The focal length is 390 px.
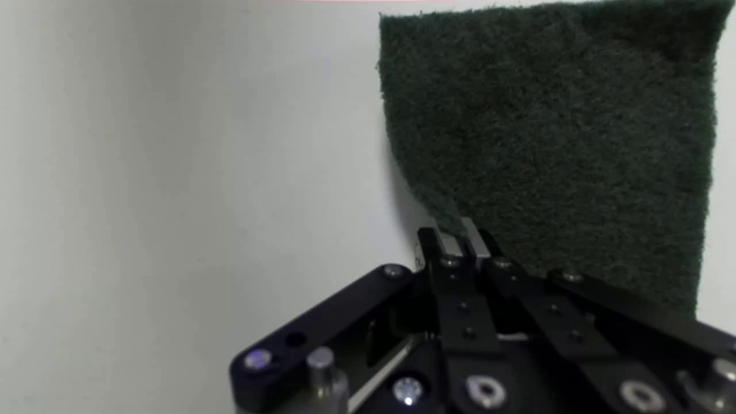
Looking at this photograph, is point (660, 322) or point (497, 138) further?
point (497, 138)

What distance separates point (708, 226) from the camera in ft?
0.52

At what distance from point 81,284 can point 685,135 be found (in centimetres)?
29.7

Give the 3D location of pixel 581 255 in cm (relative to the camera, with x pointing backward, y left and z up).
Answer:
(-16.6, -9.2, -2.1)

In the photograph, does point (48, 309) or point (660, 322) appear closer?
point (660, 322)

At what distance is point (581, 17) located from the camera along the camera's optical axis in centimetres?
15.0

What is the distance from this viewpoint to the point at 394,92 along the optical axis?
0.535 feet

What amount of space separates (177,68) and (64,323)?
16.6 cm

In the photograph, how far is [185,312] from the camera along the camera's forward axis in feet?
0.69

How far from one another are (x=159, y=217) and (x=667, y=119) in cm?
22.9

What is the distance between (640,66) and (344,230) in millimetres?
137

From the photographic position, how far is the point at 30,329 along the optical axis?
0.23 meters

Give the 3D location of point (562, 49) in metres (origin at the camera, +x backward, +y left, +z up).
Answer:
(-0.154, -0.078, 0.062)

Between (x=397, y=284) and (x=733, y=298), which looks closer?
(x=397, y=284)

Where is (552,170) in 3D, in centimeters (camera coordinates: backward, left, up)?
(-16.3, -7.9, 1.5)

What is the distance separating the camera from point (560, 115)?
16.1 centimetres

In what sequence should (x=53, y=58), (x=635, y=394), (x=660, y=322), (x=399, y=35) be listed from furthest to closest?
(x=53, y=58) > (x=399, y=35) > (x=660, y=322) > (x=635, y=394)

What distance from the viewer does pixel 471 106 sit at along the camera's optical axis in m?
0.16

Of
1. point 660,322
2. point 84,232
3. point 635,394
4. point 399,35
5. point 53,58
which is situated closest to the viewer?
point 635,394

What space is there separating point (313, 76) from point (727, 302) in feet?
0.65

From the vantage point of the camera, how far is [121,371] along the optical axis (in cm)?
23.0

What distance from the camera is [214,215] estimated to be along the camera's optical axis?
0.631 ft

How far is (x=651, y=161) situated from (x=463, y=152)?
73 millimetres
